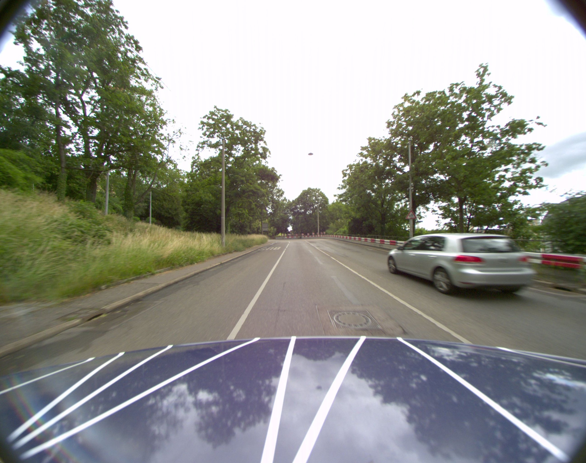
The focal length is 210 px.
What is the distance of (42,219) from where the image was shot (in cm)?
863

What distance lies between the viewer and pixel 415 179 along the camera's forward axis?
706 inches

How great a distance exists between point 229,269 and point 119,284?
448 cm

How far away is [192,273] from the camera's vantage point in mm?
9047

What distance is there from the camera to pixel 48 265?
6.01 meters

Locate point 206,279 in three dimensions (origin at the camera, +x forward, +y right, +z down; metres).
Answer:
(8.28, -3.53, 1.85)

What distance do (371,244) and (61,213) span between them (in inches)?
830

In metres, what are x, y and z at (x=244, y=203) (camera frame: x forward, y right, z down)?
(27.54, -6.58, -4.00)

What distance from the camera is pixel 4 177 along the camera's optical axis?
34.2ft

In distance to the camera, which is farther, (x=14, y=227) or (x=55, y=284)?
(x=14, y=227)

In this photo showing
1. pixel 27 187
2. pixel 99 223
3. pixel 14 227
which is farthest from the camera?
pixel 27 187

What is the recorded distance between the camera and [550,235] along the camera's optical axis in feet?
22.5

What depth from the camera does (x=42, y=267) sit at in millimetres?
5871

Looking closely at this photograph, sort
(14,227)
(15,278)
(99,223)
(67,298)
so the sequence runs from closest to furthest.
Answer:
(67,298) → (15,278) → (14,227) → (99,223)

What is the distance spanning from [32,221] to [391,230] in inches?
1386

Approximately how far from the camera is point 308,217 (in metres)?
65.3

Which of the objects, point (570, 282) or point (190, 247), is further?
point (190, 247)

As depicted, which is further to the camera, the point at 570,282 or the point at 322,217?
the point at 322,217

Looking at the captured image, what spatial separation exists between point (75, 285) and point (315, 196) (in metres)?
60.7

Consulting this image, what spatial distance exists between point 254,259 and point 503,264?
12394 mm

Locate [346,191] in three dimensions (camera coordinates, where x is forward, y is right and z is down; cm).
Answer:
(3830, 969, -790)

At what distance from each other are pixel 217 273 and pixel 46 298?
17.2 ft

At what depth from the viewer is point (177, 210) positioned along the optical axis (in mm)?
75140
